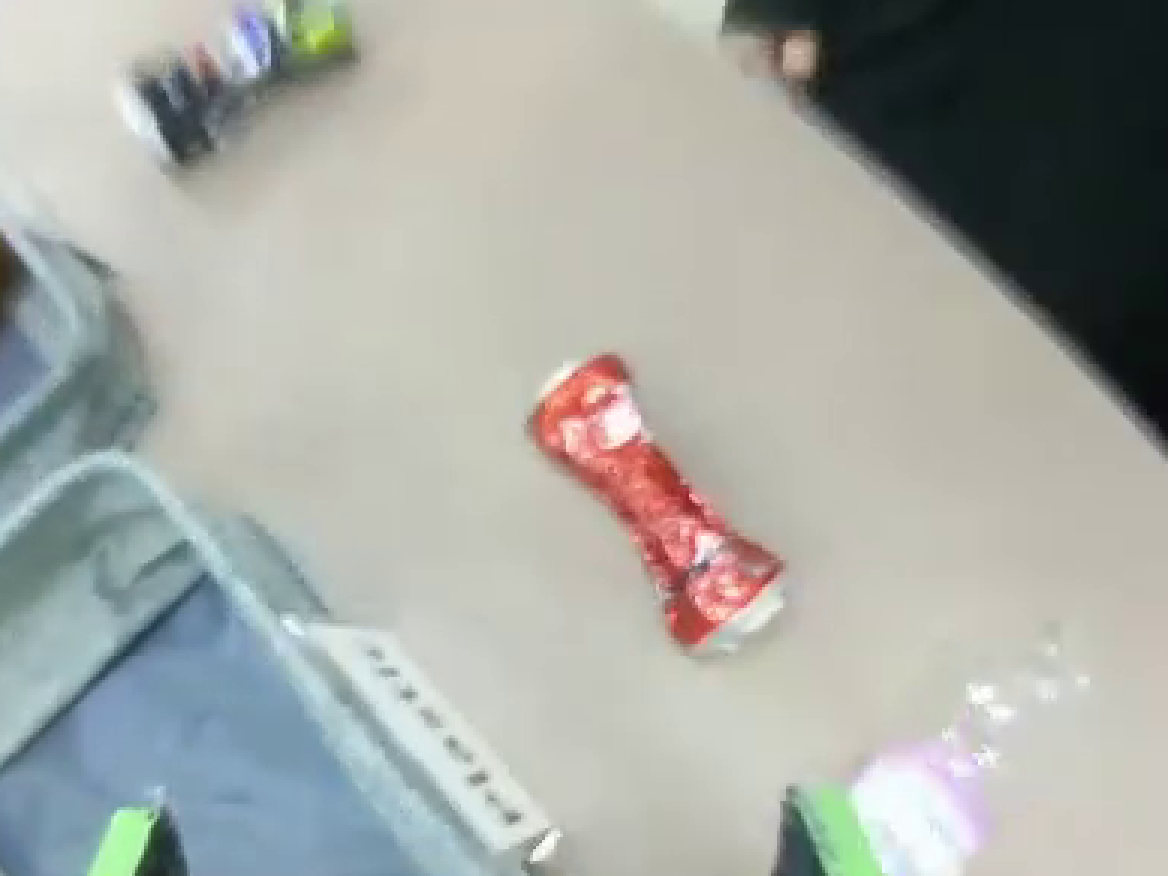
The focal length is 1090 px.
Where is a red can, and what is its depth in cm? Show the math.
Position in the image: (651, 501)
Edge pixels: (552, 380), (755, 634)
Span in the image = √((755 - 552)² + (634 - 380)²) = 325 px
Actual span ≈ 12.8 cm
Distance from the camera = focal length × actual span / span in the image = 1090 × 12.8 / 325 = 42.9 cm
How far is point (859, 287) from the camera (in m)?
0.477
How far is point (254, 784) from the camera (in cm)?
44.4
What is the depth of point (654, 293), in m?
0.492
